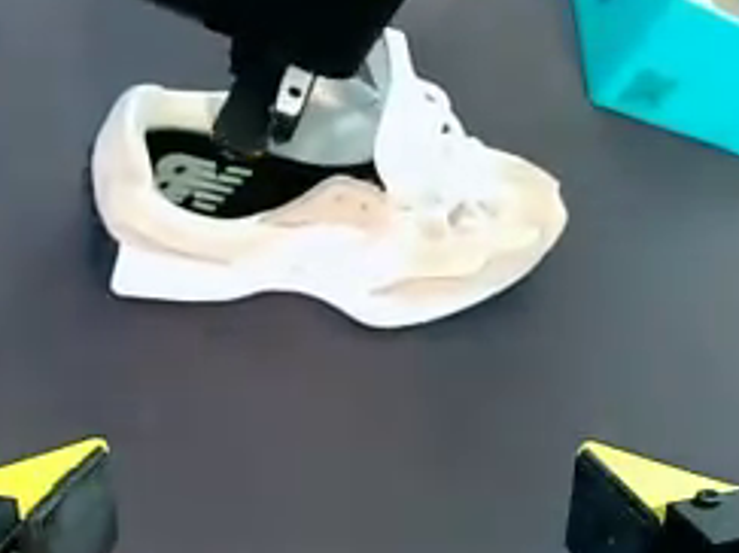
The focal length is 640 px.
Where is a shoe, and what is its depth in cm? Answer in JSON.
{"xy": [399, 232], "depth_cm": 33.6}
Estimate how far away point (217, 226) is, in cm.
31.3
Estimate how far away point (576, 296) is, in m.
0.428
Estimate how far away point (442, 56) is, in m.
0.510
